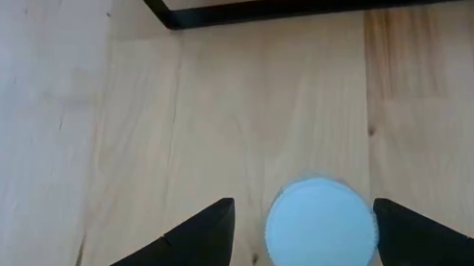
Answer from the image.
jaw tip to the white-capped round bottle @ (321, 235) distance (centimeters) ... 4
